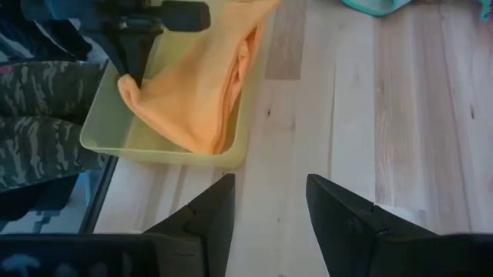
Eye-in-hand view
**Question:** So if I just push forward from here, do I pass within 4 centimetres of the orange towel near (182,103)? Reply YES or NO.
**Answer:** NO.

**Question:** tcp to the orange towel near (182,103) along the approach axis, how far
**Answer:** 7.8 inches along the approach axis.

